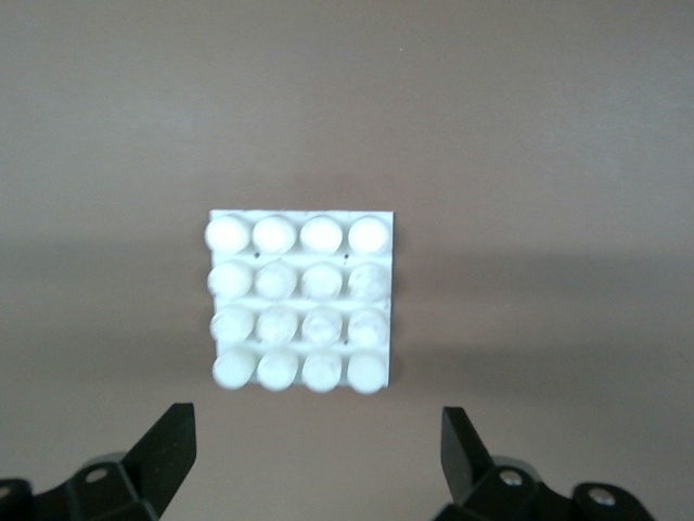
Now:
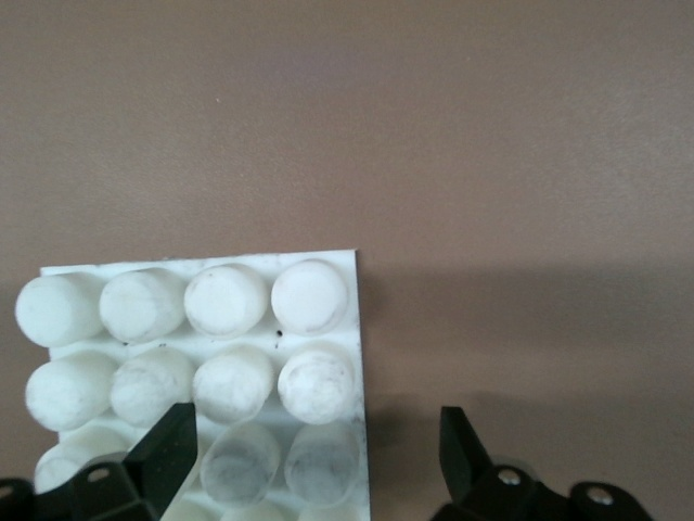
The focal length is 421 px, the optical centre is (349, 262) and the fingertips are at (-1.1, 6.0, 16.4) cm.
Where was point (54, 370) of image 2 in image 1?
[226, 268]
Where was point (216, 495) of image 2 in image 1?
[311, 339]
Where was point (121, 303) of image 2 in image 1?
[267, 233]
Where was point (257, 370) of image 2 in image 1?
[337, 274]
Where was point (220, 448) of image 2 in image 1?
[314, 314]
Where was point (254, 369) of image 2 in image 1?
[336, 273]
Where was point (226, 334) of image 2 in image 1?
[322, 254]
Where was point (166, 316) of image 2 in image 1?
[289, 242]
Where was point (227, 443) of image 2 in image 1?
[317, 312]
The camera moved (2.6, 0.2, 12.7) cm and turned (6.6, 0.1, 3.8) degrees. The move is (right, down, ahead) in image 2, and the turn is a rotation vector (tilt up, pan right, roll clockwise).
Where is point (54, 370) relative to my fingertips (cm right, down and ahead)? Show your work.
Match in image 1: (226, 268)
Lens distortion: small
Corrected for the turn = (226, 268) rotated by (-6.6, -0.1, -3.8) degrees = (226, 325)
Parallax in x = 226 - 54 = 172 px
Pixels from centre = 226 - 349 = -123 px
Depth = (focal length * move right - pixels from centre * move ahead) / parallax = (421 * 2.6 - (-123) * 12.7) / 172 = (1094.6 - (-1562.1)) / 172 = 2656.7 / 172 = 15.4 cm
Right of the camera = (x - centre x) * depth / focal length = (54 - 349) * 15.4 / 421 = -10.8 cm
Down from the camera = (y - centre y) * depth / focal length = (370 - 262) * 15.4 / 421 = 4.0 cm
Offset = (right, down, depth) - fingertips = (-10.8, 4.0, 15.4) - (-1.1, 6.0, 16.4) = (-9.7, -2.0, -1.0) cm
Between the fingers? no
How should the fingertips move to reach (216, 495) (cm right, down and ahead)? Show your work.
Match in image 1: (311, 339)
Lens distortion: small
Corrected for the turn = (311, 339) rotated by (-6.6, -0.1, -3.8) degrees = (316, 393)
Parallax in y = 393 - 495 = -102 px
Pixels from centre = 393 - 262 = 131 px
Depth = (focal length * move down - pixels from centre * move ahead) / parallax = (421 * 0.2 - 131 * 12.7) / (-102) = (84.2 - 1663.7) / (-102) = -1579.5 / (-102) = 15.5 cm
Right of the camera: about -5.0 cm
Down from the camera: about 8.7 cm
Offset = (right, down, depth) - fingertips = (-5.0, 8.7, 15.5) - (-1.1, 6.0, 16.4) = (-3.9, 2.7, -0.9) cm
Between the fingers? no
